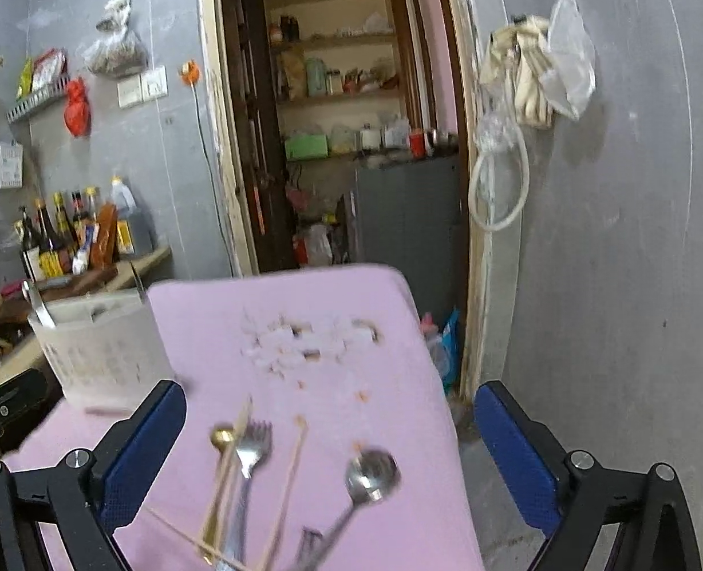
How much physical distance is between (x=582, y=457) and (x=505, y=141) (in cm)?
83.7

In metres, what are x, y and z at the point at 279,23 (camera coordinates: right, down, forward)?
(-0.421, -1.655, 1.735)

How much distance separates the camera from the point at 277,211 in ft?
5.551

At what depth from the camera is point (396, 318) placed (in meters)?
0.494

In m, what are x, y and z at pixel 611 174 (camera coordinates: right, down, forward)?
(0.496, -0.206, 0.508)

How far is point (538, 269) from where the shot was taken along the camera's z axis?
87.3cm

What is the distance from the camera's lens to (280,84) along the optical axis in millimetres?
1875

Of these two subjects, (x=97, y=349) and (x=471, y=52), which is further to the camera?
(x=471, y=52)

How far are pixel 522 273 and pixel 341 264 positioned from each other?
117.3 cm

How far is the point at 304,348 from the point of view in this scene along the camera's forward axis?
44.9cm

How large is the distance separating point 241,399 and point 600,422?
715 millimetres

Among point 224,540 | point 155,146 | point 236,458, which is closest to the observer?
point 224,540

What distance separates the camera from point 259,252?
109.7cm

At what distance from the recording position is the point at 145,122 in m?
0.816

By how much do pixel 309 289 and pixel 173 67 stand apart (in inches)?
30.31

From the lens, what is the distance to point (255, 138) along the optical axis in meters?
1.554

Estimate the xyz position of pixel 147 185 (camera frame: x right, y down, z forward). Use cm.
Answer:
(-60.2, -30.0, 89.2)

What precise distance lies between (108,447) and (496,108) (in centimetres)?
90.9

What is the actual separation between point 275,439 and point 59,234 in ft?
3.361

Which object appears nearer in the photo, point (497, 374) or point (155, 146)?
point (155, 146)

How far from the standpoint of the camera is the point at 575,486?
58mm

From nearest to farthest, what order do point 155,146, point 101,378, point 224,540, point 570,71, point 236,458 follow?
point 224,540
point 236,458
point 101,378
point 570,71
point 155,146

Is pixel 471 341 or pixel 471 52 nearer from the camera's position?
pixel 471 52
